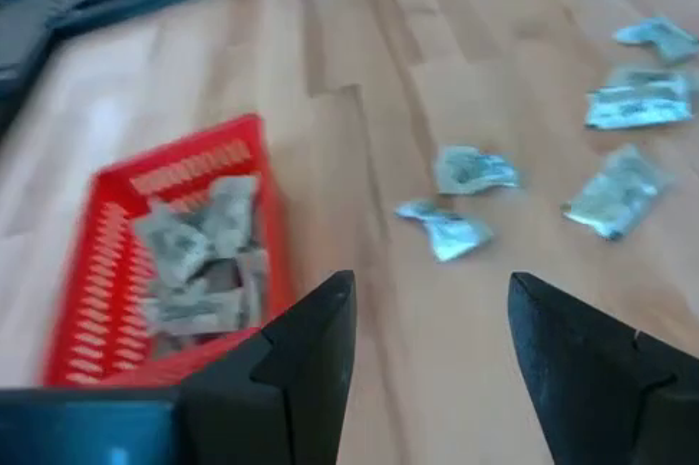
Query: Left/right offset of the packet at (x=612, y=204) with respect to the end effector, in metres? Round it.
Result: right: 0.11 metres
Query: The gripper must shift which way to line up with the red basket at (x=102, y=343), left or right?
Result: left
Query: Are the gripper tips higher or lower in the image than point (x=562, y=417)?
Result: higher
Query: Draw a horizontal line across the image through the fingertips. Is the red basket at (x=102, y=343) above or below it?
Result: below
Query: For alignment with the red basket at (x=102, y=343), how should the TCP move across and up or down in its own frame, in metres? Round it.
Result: left: 0.16 metres and down: 0.09 metres
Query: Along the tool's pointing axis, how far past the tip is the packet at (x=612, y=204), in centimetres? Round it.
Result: 14 centimetres
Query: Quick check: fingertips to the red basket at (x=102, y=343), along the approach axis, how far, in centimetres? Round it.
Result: 10 centimetres
